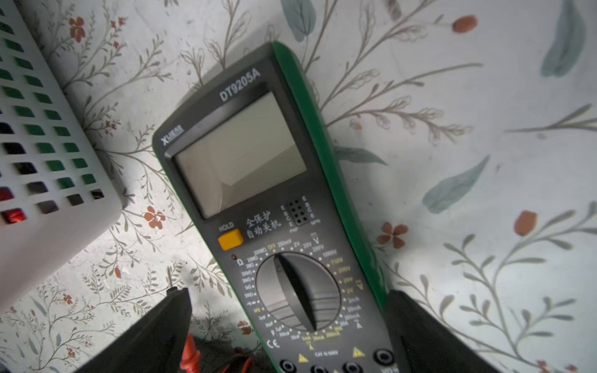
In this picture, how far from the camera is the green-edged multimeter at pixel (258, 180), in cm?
9.9 centimetres
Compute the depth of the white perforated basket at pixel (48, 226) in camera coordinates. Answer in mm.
111 millimetres
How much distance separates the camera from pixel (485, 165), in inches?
3.8 inches
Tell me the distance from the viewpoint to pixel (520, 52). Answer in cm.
8.5 centimetres
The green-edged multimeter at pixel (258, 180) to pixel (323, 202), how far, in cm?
3.1 centimetres
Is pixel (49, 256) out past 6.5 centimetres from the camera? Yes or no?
yes
